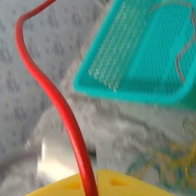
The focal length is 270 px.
the teal basket located at [147, 59] distance to camera: 60 cm
the surface at [50, 75] distance from lens: 85 cm
the surface at [0, 32] observed depth: 73 cm
the surface at [133, 80] / the teal basket located at [147, 59] distance: 6 cm
the surface at [29, 114] camera depth: 83 cm
the surface at [162, 175] camera distance: 44 cm
camera depth of the surface at [15, 179]: 70 cm
the surface at [91, 11] range from camera: 91 cm
